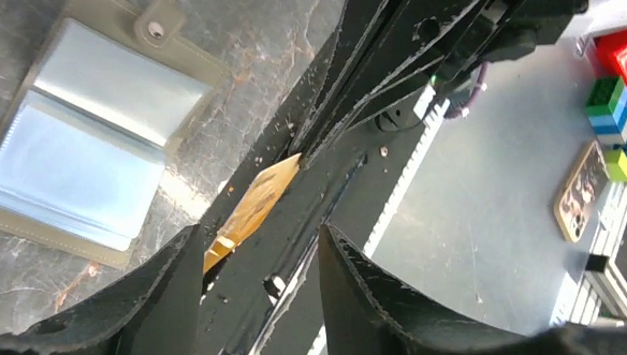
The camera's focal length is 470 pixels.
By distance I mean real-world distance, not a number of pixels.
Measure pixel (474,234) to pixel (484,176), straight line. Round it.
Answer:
7 cm
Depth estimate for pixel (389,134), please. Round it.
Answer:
46 cm
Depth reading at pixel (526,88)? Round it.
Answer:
62 cm
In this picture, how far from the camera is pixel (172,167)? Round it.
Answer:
32 cm
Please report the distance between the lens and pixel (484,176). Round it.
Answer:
56 cm
